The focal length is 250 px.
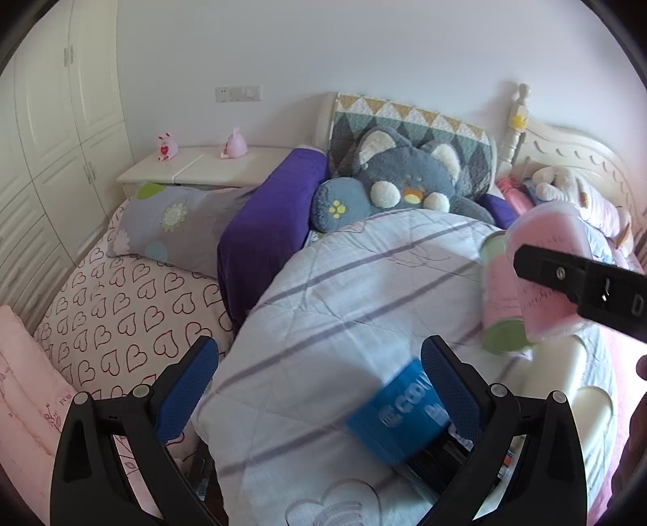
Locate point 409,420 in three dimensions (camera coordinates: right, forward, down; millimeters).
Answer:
(49, 109, 83)

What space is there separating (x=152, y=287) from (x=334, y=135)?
2.863ft

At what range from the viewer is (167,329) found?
0.644 metres

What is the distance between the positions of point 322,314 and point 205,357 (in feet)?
0.449

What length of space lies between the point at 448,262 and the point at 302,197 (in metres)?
0.487

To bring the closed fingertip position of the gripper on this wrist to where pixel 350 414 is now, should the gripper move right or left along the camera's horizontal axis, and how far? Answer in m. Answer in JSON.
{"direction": "right", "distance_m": 0.024}

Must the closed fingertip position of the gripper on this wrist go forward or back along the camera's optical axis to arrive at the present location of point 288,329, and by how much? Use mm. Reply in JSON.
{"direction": "forward", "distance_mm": 79}

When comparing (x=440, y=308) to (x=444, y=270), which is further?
(x=444, y=270)

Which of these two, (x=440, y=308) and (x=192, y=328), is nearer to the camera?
(x=440, y=308)

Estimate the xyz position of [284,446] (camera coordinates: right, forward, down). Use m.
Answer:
(-0.023, 0.139, 0.125)

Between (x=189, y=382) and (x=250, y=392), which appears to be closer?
(x=189, y=382)

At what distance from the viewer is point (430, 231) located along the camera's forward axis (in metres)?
0.320

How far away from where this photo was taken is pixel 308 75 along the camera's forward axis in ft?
2.843

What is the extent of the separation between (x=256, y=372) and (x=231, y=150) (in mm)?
1114

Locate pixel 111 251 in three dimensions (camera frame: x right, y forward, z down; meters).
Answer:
(-0.922, 0.826, -0.069)

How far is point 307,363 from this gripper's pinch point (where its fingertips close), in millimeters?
71

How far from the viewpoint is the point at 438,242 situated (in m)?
0.306

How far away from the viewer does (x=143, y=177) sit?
38.33 inches

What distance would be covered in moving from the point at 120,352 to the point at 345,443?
30.58 inches

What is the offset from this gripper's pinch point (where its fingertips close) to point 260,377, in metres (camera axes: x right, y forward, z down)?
(-0.045, 0.047, 0.051)

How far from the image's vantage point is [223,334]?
65.5 cm

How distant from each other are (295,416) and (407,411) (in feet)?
0.274

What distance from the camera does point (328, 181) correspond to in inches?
30.07

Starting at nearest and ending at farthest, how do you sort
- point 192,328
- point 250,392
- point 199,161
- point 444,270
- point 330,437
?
point 330,437
point 250,392
point 444,270
point 192,328
point 199,161

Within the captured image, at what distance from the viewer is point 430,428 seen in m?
0.103

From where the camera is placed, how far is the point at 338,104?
82.2 centimetres

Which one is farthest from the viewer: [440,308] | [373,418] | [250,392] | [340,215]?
[340,215]
